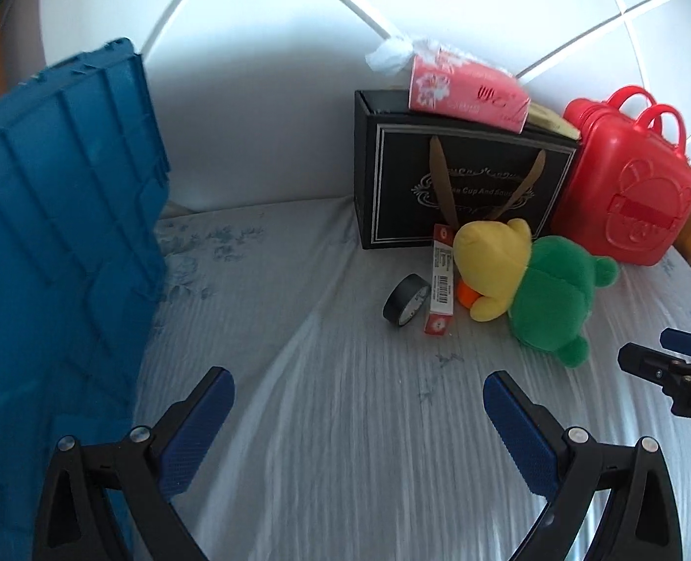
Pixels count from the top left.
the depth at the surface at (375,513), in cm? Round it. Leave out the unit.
19

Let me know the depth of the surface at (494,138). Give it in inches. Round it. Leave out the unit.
10

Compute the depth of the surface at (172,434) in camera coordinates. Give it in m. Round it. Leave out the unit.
0.07

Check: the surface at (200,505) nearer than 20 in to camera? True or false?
true

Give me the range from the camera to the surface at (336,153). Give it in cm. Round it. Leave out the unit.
41

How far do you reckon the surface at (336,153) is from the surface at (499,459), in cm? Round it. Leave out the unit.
43

